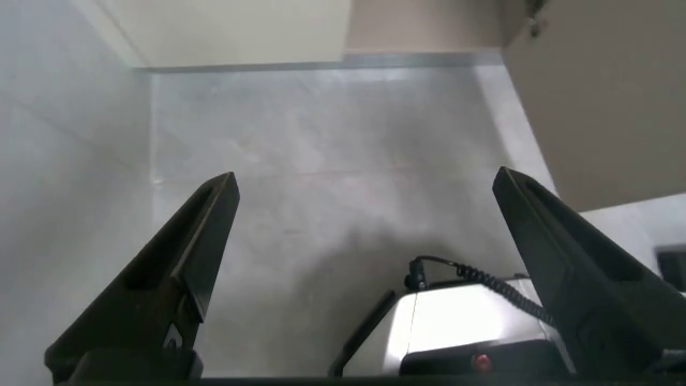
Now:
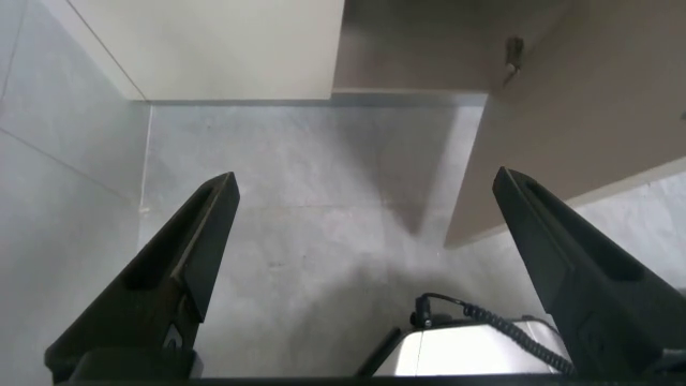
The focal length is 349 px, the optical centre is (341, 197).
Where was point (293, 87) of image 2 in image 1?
[302, 48]
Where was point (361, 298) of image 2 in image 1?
[377, 262]
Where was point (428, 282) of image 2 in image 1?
[442, 245]
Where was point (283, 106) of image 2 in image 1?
[290, 70]
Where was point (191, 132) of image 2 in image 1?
[197, 99]
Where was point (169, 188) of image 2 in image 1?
[179, 158]
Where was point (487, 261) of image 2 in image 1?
[500, 222]
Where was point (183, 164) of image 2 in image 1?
[192, 133]
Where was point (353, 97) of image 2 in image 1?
[363, 57]
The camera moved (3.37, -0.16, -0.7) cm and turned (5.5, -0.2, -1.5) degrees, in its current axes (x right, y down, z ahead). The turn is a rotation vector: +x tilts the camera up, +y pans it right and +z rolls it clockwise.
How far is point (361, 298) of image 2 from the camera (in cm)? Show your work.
Match in image 1: (377, 262)
Lens distortion: small
Corrected for the turn = (377, 262) rotated by (-5.5, 0.2, 1.5) degrees = (377, 298)
Parallax in x = 377 − 361 = 16 px
Pixels from centre = 377 − 341 = 36 px
Depth = (focal length × move right − pixels from centre × move ahead) / parallax = (349 × 3.37 − 36 × (-0.7)) / 16 = (1176.13 − (-25.2)) / 16 = 1201.33 / 16 = 75.1 cm
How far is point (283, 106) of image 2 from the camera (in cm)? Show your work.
Match in image 1: (290, 70)
Lens distortion: small
Corrected for the turn = (290, 70) rotated by (-5.5, 0.2, 1.5) degrees = (296, 106)
Parallax in x = 296 − 283 = 13 px
Pixels from centre = 296 − 341 = -45 px
Depth = (focal length × move right − pixels from centre × move ahead) / parallax = (349 × 3.37 − (-45) × (-0.7)) / 13 = (1176.13 − 31.5) / 13 = 1144.63 / 13 = 88.0 cm
